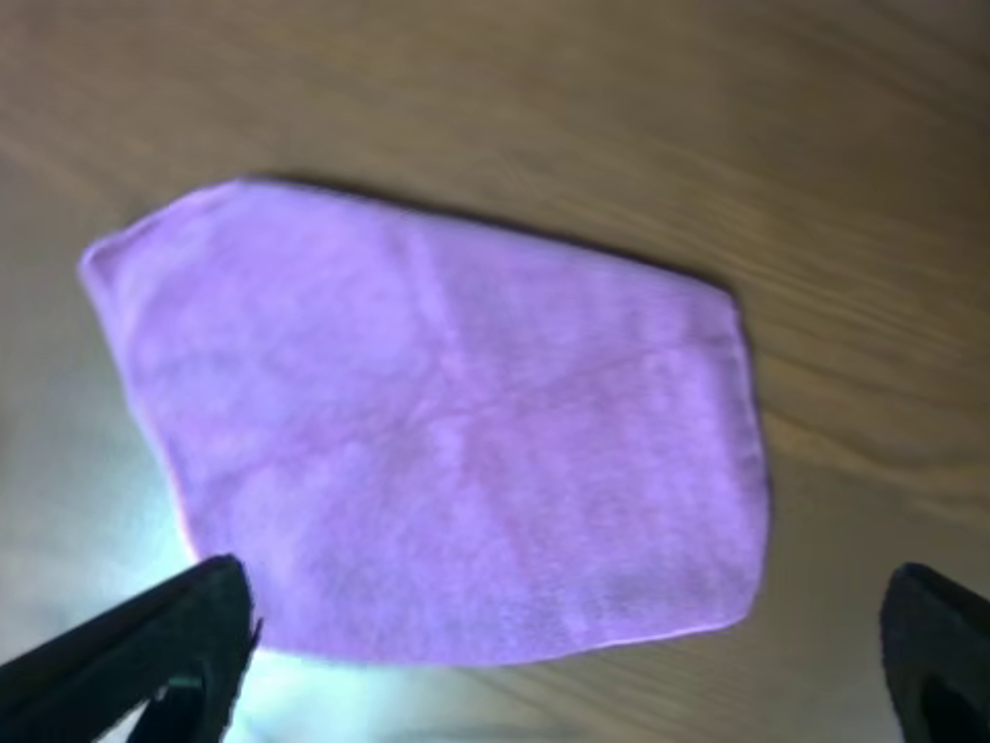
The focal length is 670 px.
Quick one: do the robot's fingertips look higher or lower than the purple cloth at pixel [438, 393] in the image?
lower

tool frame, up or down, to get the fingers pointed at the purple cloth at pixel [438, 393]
down

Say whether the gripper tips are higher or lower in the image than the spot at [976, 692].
higher

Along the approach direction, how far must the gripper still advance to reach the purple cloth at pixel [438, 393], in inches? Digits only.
9.1

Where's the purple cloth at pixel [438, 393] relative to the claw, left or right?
left

